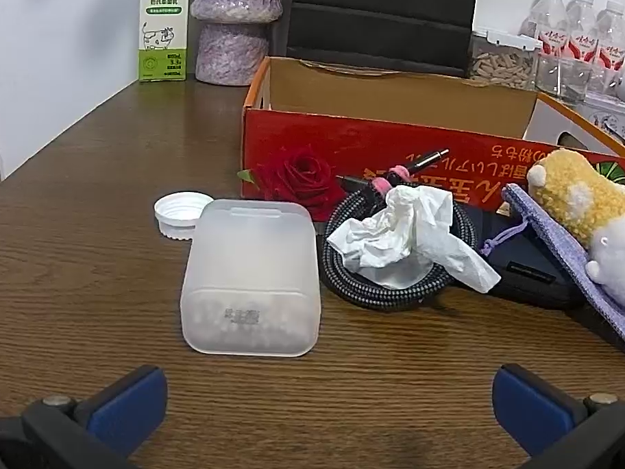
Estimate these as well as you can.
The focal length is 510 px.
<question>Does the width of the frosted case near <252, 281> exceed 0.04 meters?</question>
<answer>yep</answer>
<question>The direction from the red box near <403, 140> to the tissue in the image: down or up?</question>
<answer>down</answer>
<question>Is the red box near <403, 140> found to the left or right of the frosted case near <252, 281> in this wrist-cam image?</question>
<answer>right</answer>
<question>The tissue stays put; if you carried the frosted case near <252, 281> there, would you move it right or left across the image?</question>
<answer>right</answer>
